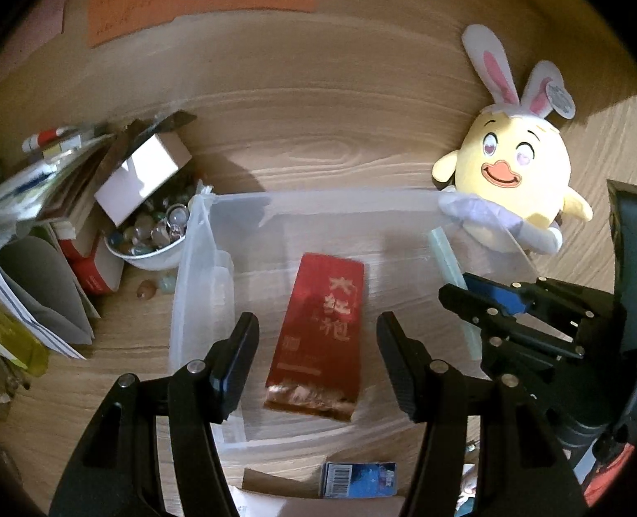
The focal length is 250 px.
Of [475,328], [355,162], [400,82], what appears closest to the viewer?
[475,328]

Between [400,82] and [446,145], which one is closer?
[400,82]

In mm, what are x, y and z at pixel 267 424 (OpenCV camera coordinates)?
(-34, 110, 139)

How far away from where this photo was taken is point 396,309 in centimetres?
20.6

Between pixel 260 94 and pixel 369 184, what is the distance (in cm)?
17.4

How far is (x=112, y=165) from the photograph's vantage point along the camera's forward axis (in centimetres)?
12.0

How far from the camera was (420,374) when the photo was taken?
73mm

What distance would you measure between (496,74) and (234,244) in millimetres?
339

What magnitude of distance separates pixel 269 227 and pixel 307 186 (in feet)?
0.36

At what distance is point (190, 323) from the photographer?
0.368 ft

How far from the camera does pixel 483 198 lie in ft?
0.70

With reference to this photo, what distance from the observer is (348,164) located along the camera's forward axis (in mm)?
277

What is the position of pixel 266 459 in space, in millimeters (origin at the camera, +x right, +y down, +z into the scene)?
(-33, 130, 123)

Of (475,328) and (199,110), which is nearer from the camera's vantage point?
(475,328)

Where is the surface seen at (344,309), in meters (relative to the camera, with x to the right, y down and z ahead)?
(0.020, 0.039, 0.189)

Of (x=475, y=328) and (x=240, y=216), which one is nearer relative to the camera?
(x=475, y=328)

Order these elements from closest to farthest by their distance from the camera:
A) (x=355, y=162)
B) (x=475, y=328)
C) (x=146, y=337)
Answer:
1. (x=475, y=328)
2. (x=146, y=337)
3. (x=355, y=162)

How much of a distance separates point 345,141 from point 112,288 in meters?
0.27

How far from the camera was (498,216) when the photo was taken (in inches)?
7.86

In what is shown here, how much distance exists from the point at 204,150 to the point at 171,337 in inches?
7.42

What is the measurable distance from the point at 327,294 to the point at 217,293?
0.09 metres

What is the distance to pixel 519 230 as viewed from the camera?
0.19m

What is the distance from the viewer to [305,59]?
0.17 meters
